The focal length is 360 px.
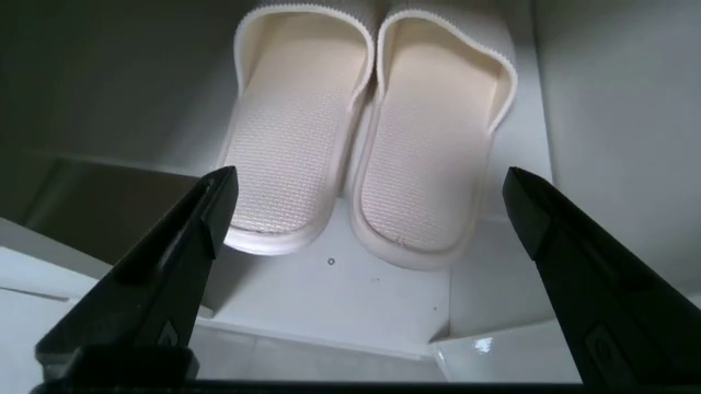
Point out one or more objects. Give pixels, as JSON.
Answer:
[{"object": "white slippers", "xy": [372, 153]}]

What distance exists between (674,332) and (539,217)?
4.0 cm

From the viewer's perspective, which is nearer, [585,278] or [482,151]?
[585,278]

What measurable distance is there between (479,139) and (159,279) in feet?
0.523

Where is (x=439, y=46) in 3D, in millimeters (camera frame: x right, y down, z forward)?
(49, -83, 196)

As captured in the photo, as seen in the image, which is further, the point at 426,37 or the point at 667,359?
the point at 426,37

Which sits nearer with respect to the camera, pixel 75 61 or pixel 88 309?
pixel 88 309

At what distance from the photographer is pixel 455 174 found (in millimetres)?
174

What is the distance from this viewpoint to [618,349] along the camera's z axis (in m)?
0.074

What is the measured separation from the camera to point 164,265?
77 mm

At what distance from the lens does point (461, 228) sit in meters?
0.165

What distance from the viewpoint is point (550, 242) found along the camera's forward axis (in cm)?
9.8

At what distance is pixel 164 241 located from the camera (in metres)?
0.082

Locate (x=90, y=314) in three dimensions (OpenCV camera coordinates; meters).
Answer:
(-0.048, 0.022, 0.065)

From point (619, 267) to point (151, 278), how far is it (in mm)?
100

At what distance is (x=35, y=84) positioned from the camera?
0.244 m

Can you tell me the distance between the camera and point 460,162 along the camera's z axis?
0.578ft
